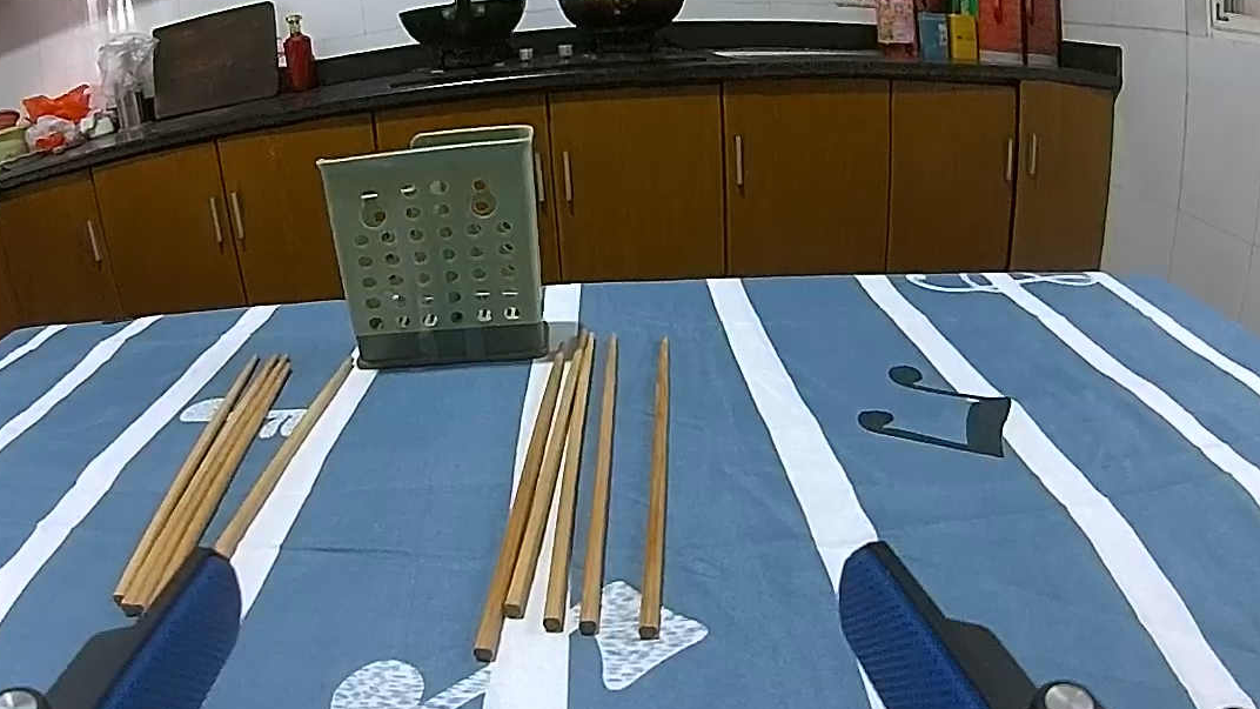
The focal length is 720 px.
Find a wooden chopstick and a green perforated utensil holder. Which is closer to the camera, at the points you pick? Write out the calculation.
Wooden chopstick: at (661, 407), depth ≈ 40.1 cm
Green perforated utensil holder: at (431, 226), depth ≈ 44.6 cm
Comparison: 40.1 < 44.6
Closer to the camera: wooden chopstick
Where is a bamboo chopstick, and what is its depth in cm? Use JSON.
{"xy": [268, 476], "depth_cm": 35.9}
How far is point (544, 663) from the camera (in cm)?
24.2
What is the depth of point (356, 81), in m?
1.892
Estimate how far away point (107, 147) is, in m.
1.543
